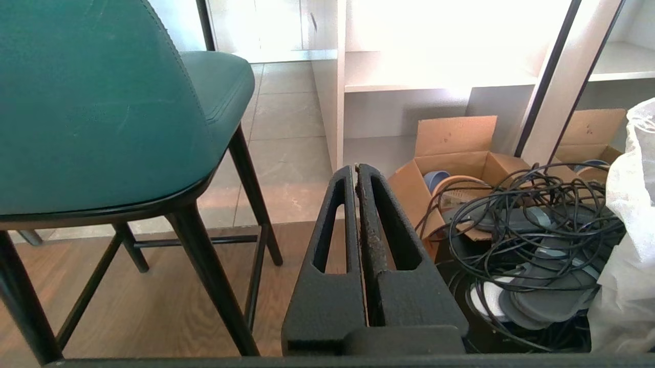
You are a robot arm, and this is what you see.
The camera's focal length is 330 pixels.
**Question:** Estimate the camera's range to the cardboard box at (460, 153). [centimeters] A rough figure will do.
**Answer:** 102 cm.

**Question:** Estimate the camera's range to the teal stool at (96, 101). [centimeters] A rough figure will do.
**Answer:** 27 cm.

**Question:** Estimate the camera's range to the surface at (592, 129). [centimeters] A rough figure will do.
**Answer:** 102 cm.

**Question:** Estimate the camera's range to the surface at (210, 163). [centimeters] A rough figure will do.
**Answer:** 39 cm.

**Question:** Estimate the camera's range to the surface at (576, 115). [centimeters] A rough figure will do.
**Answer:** 97 cm.

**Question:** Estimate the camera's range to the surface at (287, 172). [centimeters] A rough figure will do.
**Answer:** 136 cm.

